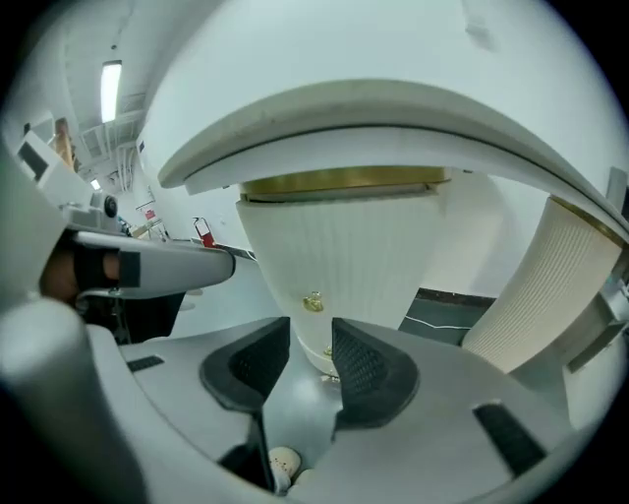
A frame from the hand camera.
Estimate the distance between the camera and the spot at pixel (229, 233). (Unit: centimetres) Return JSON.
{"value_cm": 133.2}
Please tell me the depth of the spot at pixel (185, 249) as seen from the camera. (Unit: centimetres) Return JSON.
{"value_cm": 7.1}
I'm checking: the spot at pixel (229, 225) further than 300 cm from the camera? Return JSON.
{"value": false}
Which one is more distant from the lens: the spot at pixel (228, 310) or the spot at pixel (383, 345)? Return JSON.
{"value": "spot at pixel (228, 310)"}
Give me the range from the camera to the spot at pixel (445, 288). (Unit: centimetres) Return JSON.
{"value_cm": 66.9}
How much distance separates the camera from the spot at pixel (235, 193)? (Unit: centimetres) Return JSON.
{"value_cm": 99.8}
